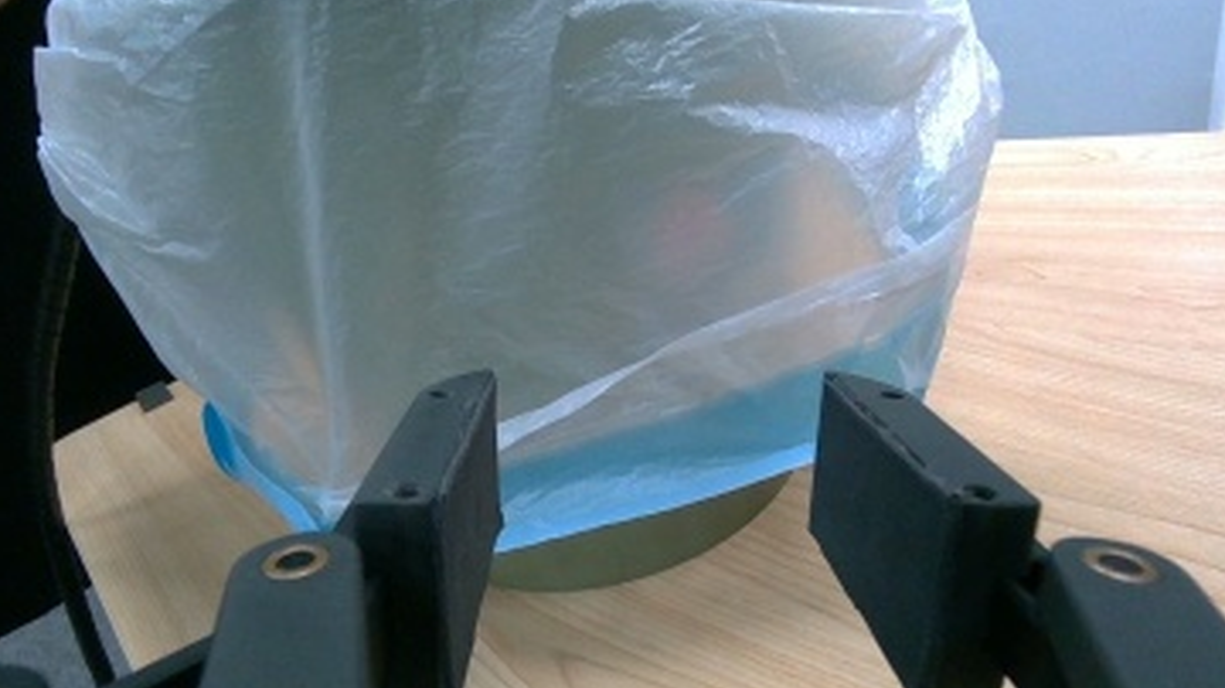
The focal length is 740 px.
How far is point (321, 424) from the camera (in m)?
0.199
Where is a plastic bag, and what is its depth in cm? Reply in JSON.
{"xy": [614, 192], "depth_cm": 17.1}
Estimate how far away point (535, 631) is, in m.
0.236
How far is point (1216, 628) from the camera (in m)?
0.060
